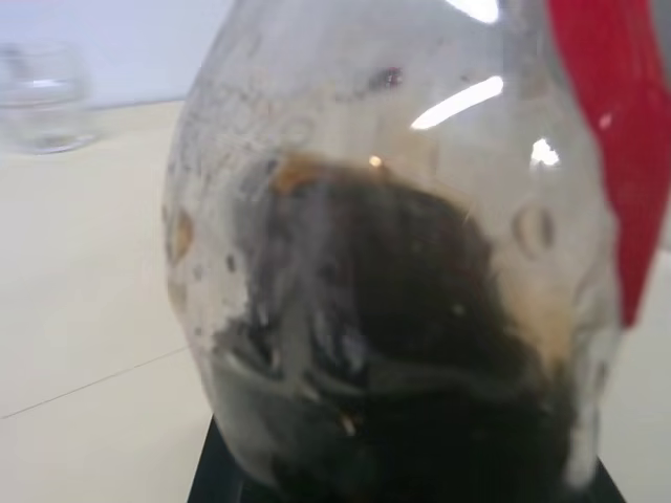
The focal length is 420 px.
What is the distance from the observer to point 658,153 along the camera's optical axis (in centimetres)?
17.6

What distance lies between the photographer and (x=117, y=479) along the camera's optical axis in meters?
0.139

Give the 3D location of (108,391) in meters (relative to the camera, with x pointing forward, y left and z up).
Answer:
(0.167, 0.092, -0.056)

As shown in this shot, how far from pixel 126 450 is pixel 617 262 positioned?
197 millimetres

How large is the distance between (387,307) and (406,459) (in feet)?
0.151

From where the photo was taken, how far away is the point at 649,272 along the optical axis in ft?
0.726

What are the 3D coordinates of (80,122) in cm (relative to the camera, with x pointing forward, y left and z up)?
(35.8, 22.3, 11.5)

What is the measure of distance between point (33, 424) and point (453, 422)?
6.37 inches

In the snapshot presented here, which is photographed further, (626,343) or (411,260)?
(626,343)

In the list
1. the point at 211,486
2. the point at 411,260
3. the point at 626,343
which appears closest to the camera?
the point at 211,486

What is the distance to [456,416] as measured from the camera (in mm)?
70

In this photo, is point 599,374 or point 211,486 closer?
point 211,486

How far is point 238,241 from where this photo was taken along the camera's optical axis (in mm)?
143

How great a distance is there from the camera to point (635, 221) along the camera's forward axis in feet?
0.551

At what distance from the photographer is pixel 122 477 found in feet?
0.457

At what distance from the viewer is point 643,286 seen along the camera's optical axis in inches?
7.96

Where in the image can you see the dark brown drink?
(397, 347)
